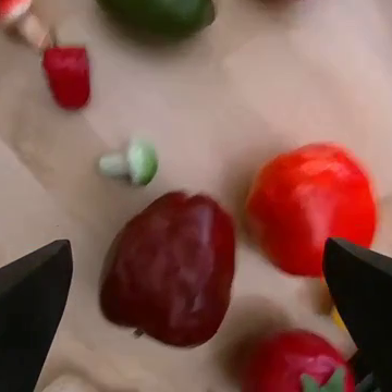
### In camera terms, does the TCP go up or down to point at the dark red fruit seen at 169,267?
Down

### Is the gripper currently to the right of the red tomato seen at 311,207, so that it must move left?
No

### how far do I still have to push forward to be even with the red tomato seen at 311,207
8.4 cm

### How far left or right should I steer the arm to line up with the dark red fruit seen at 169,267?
Left: 0.8 cm

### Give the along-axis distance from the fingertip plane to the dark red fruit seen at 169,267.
5.6 cm

